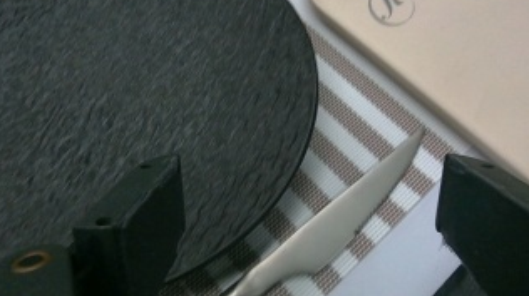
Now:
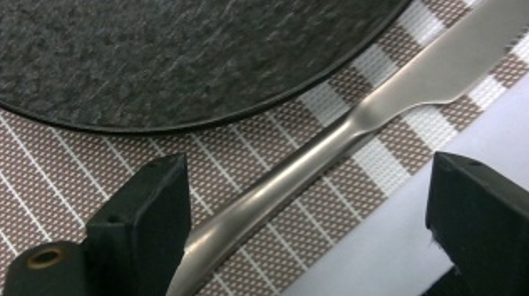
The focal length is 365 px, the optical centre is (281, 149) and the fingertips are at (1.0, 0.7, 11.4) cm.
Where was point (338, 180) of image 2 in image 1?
out of view
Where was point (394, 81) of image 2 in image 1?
[275, 255]
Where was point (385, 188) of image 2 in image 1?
out of view
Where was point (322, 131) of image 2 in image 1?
[220, 295]
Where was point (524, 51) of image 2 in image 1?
[370, 231]
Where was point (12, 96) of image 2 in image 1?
out of view
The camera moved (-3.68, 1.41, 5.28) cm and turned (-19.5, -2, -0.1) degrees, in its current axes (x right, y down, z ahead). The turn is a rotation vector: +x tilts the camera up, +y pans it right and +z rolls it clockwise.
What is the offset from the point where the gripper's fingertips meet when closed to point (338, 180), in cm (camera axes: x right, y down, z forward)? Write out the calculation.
Same point in image 1: out of view, so can't triangulate
Estimated depth: about 13.0 cm
Right of the camera = (x - centre x) * depth / focal length = (338 - 281) * 13.0 / 365 = 2.0 cm
Down from the camera = (y - centre y) * depth / focal length = (180 - 149) * 13.0 / 365 = 1.1 cm
Offset = (right, down, depth) - fingertips = (2.0, 1.1, 13.0) - (1.0, 0.7, 11.4) = (1.0, 0.4, 1.6) cm
Would the fingertips close on that exact spot? maybe
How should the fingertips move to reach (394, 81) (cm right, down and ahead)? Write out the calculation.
Same point in image 1: (275, 255)
Lens distortion: small
Without the rotation = (275, 255) rotated by (19.5, 2, 0.1) degrees = (288, 128)
Shift in x = 288 - 394 = -106 px
Pixels from centre = 288 - 281 = 7 px
Depth = (focal length * move right - pixels from centre * move ahead) / shift = (365 * (-3.68) - 7 * 5.28) / (-106) = (-1343.2 - 36.96) / (-106) = -1380.16 / (-106) = 13.0 cm
Right of the camera = (x - centre x) * depth / focal length = (394 - 281) * 13.0 / 365 = 4.0 cm
Down from the camera = (y - centre y) * depth / focal length = (81 - 149) * 13.0 / 365 = -2.4 cm
Offset = (right, down, depth) - fingertips = (4.0, -2.4, 13.0) - (1.0, 0.7, 11.4) = (3.0, -3.1, 1.6) cm
Would the fingertips close on that exact spot? no
